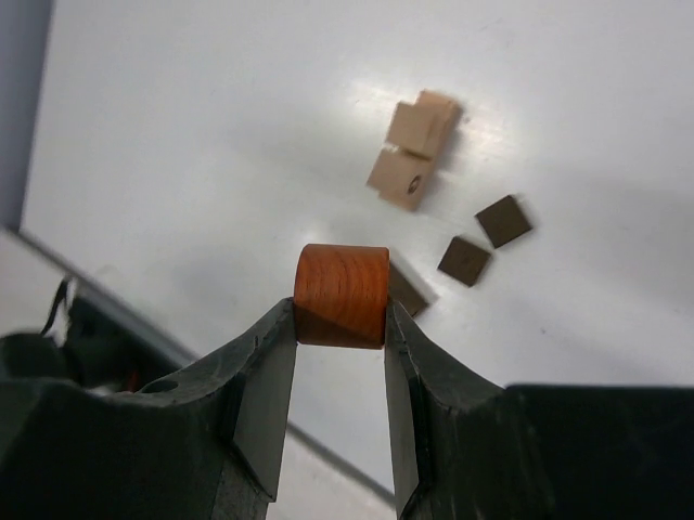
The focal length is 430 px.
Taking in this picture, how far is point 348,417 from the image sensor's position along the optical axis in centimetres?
39.4

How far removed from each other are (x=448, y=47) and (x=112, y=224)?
0.434 m

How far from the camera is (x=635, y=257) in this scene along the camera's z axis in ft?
0.935

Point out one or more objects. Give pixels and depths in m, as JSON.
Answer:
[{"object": "held reddish-brown block", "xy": [342, 293], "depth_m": 0.140}]

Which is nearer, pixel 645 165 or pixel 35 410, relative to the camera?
pixel 35 410

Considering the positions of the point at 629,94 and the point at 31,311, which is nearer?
the point at 629,94

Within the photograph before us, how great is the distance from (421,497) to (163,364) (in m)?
0.477

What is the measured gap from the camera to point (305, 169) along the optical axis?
39.1 centimetres

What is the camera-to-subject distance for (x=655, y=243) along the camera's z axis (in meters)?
0.279

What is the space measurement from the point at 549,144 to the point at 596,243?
0.077m

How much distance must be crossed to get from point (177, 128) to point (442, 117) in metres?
0.297

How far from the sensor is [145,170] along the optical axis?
0.484m

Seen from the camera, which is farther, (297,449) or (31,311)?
(31,311)

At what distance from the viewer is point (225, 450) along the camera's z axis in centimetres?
7.1

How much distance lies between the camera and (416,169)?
0.306m

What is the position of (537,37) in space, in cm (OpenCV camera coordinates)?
(12.9, -15.6, 29.9)

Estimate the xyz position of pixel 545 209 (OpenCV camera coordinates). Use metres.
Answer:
(0.138, -0.035, 0.306)

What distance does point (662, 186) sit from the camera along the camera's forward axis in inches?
10.83
